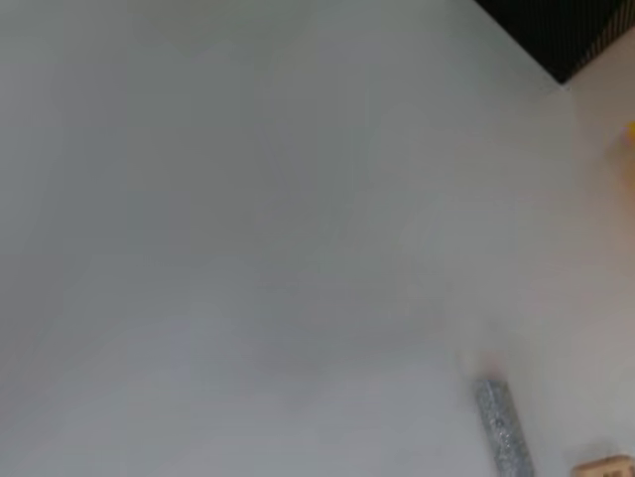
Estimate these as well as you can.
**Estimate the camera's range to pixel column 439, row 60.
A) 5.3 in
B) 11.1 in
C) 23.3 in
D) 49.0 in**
B)

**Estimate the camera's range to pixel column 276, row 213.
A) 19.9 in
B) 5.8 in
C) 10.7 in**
C)

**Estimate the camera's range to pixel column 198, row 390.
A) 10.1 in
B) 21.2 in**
A)

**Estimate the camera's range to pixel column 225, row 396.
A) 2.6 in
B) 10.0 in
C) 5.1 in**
B)

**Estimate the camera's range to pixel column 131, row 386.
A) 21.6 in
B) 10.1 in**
B)

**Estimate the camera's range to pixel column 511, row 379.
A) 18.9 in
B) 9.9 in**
B)

